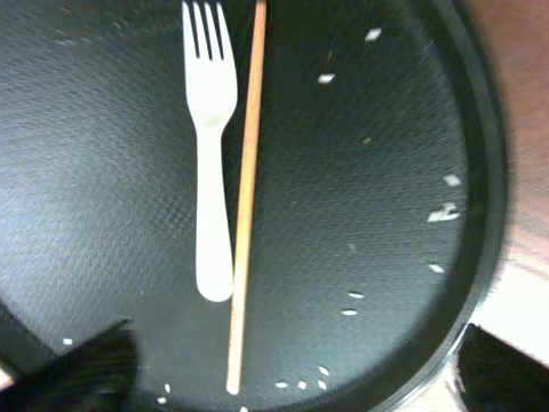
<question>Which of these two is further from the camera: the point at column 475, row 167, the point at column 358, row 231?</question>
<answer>The point at column 358, row 231.</answer>
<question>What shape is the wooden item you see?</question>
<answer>Long, thin and straight</answer>
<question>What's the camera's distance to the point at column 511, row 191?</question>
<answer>~7.2 in.</answer>
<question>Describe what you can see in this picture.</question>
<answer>A white fork and a thin wooden stick lie side by side on a black, round-edged tray dotted with small pale flecks, with dark blurry gripper tips at the lower corners.</answer>
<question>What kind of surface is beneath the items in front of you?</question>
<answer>They are on a dark, textured tray with a raised rim.</answer>
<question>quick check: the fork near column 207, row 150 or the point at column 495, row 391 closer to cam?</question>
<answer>The point at column 495, row 391.</answer>
